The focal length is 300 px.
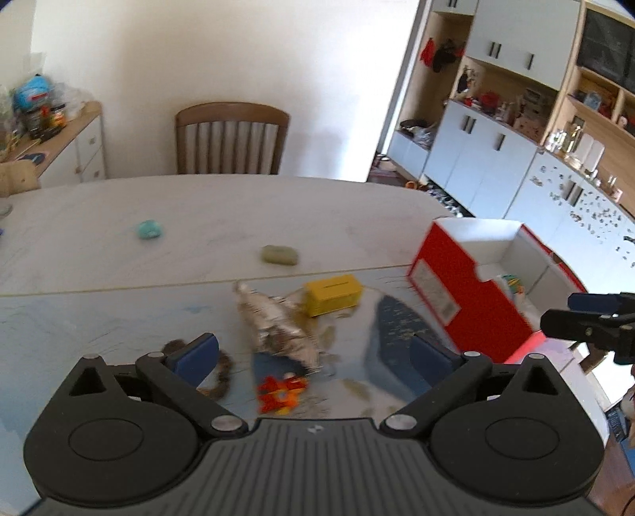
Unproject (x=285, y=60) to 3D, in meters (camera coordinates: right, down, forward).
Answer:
(-0.119, -0.815, 0.980)

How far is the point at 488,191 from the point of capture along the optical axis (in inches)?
78.75

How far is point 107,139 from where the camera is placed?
90.3 centimetres

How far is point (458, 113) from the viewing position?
2.123 metres

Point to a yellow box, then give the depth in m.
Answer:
(333, 295), 0.343 m

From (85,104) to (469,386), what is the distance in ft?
4.221

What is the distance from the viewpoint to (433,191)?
2549mm

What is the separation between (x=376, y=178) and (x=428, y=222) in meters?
2.294

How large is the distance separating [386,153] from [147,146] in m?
2.700

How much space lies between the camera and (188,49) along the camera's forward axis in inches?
31.95

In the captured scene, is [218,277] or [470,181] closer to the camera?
[218,277]

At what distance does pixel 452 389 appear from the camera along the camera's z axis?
0.232 ft

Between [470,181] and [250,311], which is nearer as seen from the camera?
[250,311]

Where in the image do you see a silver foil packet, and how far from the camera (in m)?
[278, 325], 0.279 m

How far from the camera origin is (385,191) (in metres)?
0.680

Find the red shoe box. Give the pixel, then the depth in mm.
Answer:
[468, 302], 339 mm

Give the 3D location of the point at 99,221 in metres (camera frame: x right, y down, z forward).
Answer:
(-0.354, -0.071, 0.392)

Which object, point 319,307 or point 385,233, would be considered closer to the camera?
point 319,307

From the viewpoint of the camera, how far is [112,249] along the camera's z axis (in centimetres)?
35.7

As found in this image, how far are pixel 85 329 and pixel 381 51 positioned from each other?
141.8cm
